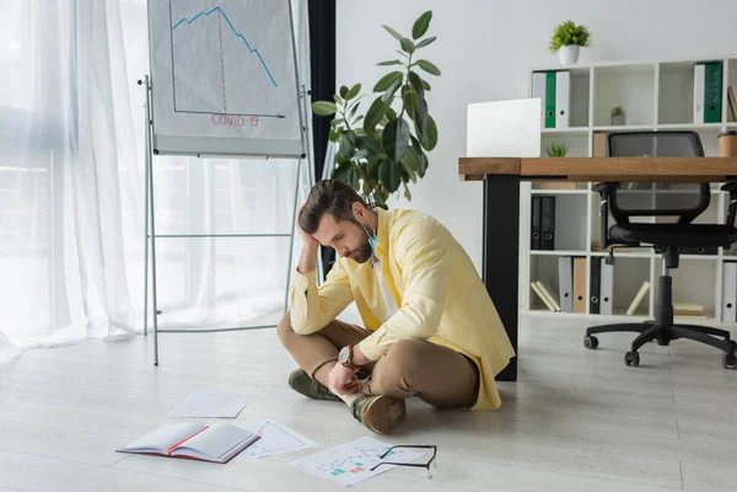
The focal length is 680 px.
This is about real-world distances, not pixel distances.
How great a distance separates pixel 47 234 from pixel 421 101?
1.86 meters

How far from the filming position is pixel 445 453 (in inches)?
66.2

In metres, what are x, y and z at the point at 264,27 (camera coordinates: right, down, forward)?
(-0.44, -0.93, 2.90)

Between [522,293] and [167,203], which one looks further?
[522,293]

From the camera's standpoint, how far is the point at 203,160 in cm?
350

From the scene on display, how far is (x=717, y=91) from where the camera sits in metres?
3.62

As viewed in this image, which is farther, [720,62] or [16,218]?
[720,62]

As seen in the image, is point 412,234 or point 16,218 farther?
point 16,218

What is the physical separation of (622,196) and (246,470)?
221cm

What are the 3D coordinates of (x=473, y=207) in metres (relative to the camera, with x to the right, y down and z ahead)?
(0.65, -0.24, 4.20)

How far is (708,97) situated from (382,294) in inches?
100

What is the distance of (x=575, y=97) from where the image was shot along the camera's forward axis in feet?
13.2

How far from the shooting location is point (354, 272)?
2.09 metres

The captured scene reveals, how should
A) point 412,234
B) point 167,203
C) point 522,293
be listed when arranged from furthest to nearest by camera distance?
1. point 522,293
2. point 167,203
3. point 412,234

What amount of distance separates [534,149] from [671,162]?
45 cm

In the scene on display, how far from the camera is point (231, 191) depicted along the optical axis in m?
3.71

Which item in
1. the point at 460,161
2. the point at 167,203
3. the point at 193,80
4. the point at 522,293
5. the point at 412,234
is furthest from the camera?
the point at 522,293

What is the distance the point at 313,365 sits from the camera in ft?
6.68

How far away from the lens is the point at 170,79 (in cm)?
269

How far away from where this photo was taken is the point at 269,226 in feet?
13.0

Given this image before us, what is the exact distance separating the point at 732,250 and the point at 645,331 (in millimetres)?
1254

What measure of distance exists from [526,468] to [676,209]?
194cm

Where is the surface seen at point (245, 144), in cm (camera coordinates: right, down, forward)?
(-51, -42, 282)
